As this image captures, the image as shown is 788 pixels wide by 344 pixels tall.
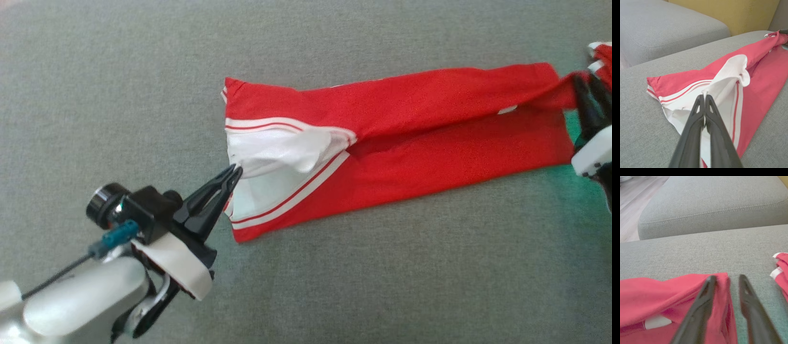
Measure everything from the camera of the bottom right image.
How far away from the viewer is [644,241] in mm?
328

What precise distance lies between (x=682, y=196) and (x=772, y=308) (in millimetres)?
464

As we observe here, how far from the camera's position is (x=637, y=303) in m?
0.128

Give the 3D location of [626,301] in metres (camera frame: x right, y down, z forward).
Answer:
(-0.071, 0.039, 0.132)

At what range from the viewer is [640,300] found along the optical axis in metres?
0.129

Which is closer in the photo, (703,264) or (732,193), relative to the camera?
(703,264)

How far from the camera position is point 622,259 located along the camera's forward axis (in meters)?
0.271

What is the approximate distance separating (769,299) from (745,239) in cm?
12.4

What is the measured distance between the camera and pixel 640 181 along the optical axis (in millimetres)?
2582

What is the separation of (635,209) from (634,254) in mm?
1553

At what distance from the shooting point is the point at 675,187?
555 mm

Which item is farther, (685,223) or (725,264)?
(685,223)

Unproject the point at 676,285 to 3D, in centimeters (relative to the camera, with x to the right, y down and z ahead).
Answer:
(-2.6, 2.5, 13.2)

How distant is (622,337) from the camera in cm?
13.6

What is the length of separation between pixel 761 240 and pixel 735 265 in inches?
3.03

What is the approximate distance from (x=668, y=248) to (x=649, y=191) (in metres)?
2.053

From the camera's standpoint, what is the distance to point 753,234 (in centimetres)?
24.3

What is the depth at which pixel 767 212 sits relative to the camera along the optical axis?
376mm

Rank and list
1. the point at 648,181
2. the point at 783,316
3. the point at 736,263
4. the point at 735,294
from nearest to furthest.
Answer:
the point at 783,316, the point at 735,294, the point at 736,263, the point at 648,181

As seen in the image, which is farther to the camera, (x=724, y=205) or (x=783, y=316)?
(x=724, y=205)

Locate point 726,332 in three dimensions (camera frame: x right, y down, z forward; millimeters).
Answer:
(20, 64, 111)

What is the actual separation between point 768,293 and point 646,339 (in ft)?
0.435

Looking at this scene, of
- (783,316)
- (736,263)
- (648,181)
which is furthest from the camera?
(648,181)
